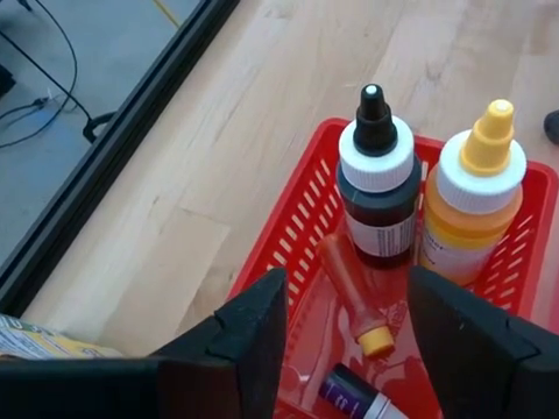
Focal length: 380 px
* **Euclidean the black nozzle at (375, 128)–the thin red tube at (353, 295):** 4 inches
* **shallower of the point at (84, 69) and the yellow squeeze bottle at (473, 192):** the yellow squeeze bottle at (473, 192)
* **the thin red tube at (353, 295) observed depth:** 7 inches
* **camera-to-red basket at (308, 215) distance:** 8 inches
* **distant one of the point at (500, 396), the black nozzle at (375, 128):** the black nozzle at (375, 128)
